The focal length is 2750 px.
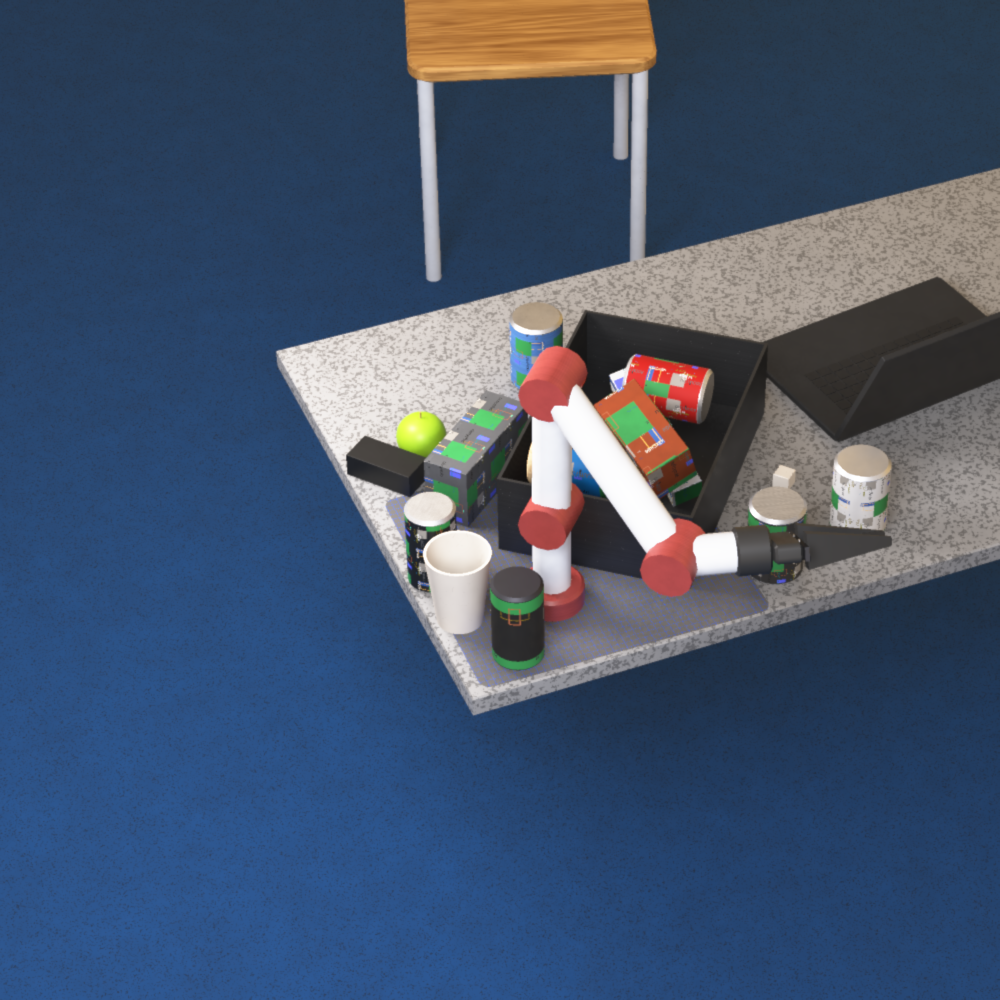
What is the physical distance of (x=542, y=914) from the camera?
3.93 meters

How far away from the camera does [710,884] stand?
3.97 meters

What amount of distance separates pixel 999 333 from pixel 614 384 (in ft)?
1.71

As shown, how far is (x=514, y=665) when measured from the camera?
3.42 m

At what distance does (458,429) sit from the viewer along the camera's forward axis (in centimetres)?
364.7

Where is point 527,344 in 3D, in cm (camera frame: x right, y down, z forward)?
(3.8, -21.4, 379.2)

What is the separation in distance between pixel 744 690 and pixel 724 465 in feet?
2.50

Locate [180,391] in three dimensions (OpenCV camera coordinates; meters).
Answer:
(-0.566, -0.192, 4.876)

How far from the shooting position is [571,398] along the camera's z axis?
128.39 inches

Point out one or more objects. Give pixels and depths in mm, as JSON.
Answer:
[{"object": "can", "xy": [673, 386], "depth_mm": 3618}]

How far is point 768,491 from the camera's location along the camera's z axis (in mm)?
3509

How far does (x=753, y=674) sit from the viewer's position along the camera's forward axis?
4.30m

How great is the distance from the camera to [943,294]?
3.99m

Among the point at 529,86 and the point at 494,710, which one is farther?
the point at 529,86

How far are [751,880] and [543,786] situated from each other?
35.5 cm

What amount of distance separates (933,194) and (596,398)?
723 mm

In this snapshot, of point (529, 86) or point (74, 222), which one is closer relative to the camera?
point (74, 222)

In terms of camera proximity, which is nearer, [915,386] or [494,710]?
[915,386]
